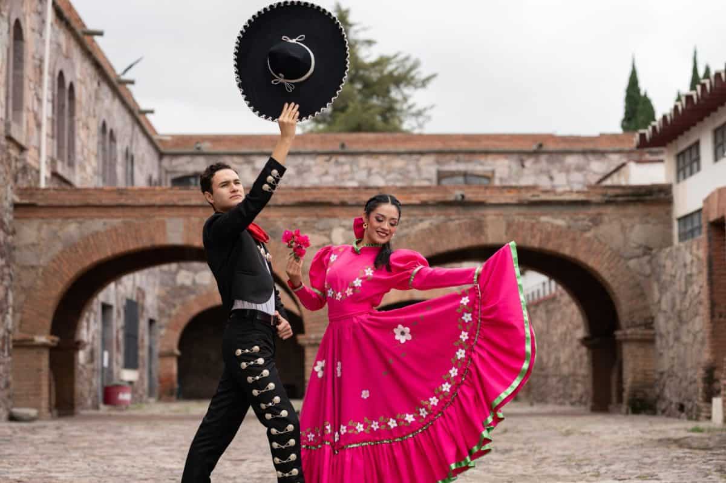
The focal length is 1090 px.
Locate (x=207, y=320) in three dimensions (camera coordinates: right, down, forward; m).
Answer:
(-4.46, 2.26, 31.31)

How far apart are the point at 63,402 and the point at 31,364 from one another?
217 cm

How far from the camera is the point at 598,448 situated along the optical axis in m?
10.1

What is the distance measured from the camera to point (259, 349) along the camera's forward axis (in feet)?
15.7

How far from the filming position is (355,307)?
5586 mm

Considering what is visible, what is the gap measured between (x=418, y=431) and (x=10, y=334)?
38.3 ft

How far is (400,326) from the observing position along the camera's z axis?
5578 millimetres

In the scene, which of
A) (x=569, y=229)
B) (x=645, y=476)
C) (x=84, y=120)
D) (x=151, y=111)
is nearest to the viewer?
(x=645, y=476)

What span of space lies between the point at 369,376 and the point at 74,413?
13.4 metres

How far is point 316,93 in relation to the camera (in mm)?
4914

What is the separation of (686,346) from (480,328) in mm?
10330

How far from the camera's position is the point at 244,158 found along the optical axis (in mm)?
28797

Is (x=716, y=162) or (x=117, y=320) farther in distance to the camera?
(x=117, y=320)

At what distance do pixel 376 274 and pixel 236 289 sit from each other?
1001 mm

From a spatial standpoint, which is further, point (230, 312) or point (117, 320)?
point (117, 320)

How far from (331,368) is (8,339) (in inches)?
443

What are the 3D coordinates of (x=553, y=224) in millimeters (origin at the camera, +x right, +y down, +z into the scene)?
(2889, -262, 16609)

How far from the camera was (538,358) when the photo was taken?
2797cm

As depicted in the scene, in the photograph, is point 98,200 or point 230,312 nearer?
point 230,312

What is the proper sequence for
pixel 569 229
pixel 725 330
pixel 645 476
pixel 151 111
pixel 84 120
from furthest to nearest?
pixel 151 111 > pixel 84 120 > pixel 569 229 > pixel 725 330 > pixel 645 476

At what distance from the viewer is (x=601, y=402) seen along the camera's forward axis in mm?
18734

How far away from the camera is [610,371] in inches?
750

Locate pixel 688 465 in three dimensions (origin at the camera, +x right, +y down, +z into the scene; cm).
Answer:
(245, 169, 823)
